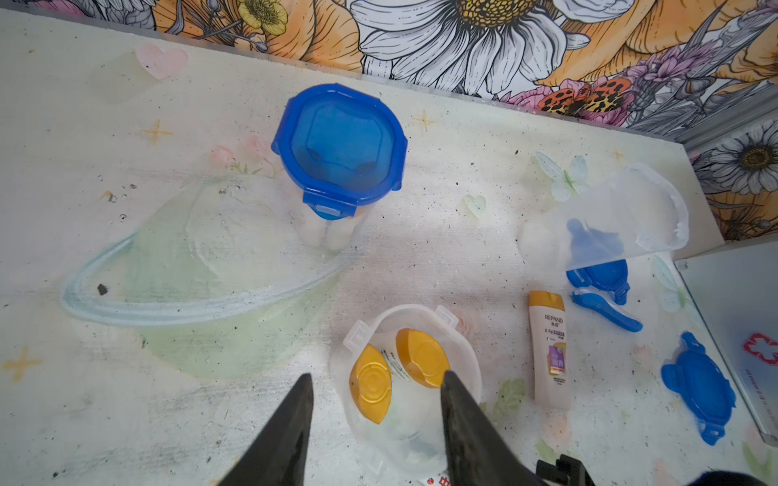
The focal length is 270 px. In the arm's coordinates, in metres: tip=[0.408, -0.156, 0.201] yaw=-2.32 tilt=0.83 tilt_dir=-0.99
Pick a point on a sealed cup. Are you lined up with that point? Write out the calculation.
Sealed cup: at (341, 143)
Going straight down, the gripper lands at: (350, 367)
Offset right in the image ≈ -0.013 m
Offset up in the image ≈ 0.129 m
Image right, in the arm's axes = (cos(yaw), sin(yaw)) = (cos(-2.32), sin(-2.32)) = (-0.681, -0.732)
Image up, in the arm's axes = (-sin(yaw), cos(yaw)) = (0.732, -0.681)
Move = offset right × image right + offset up × image up = -0.013 × (-0.681, -0.732) + 0.129 × (0.732, -0.681) = (0.103, -0.078) m
Target = tip + move = (0.408, -0.156) + (0.103, -0.078) = (0.511, -0.234) m
Length of the move = √(0.103² + (-0.078)²) = 0.129 m
Lined up (within 0.02 m)? 0.129 ≥ 0.02, so no
